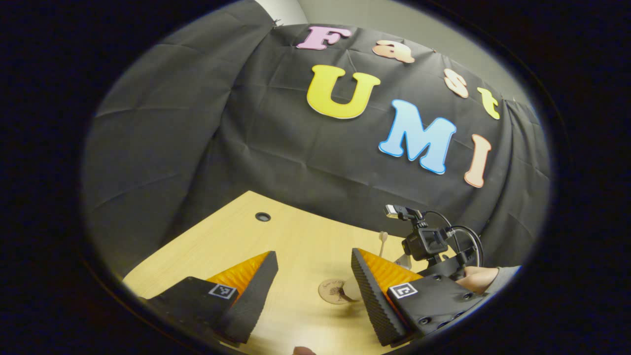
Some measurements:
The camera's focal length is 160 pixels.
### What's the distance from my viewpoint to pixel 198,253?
About 28.8 centimetres.

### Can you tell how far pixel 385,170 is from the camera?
About 74.5 centimetres.

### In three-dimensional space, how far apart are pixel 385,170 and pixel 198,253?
About 85.2 centimetres.

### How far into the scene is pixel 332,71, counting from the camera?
About 67.0 centimetres.

